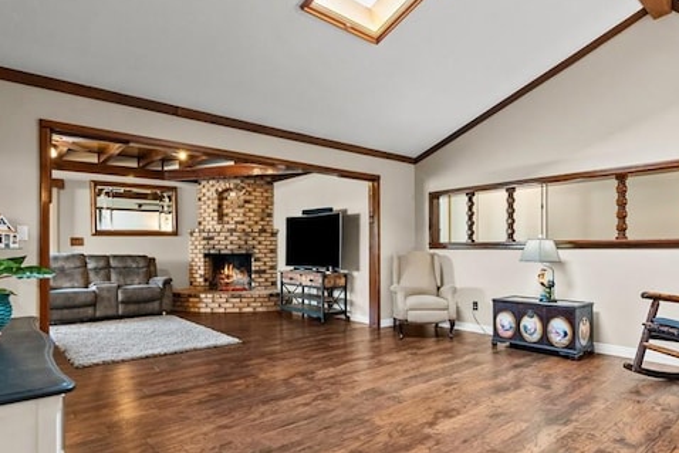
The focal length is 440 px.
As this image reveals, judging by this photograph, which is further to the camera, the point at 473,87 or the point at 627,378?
the point at 473,87

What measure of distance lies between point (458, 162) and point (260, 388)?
141 inches

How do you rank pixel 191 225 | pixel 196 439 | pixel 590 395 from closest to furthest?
pixel 196 439 → pixel 590 395 → pixel 191 225

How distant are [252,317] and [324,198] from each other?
210cm

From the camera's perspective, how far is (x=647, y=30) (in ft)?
12.7

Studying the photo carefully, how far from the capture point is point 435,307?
4.85m

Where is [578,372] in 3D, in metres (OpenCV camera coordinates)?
(1.94, 1.19, 3.39)

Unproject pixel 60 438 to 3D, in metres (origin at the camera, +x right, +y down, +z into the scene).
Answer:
(-0.68, 0.52, 1.09)

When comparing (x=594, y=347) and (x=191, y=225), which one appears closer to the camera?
(x=594, y=347)

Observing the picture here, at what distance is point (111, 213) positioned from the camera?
7.55 meters

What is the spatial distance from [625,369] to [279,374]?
2834mm

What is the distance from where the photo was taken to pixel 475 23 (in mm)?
3606

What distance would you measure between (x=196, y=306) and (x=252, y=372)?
151 inches

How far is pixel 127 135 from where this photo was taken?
377 centimetres

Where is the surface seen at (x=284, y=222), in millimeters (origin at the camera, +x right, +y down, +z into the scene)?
(-922, -60, 7565)

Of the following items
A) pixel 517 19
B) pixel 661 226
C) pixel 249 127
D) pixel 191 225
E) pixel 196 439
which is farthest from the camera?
pixel 191 225

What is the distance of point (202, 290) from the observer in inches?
292

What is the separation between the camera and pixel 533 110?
183 inches

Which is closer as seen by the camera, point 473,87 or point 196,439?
point 196,439

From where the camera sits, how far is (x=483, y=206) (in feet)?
20.9

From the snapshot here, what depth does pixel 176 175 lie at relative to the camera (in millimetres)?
7508

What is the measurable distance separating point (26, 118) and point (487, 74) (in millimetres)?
3896

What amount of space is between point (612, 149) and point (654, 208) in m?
2.13
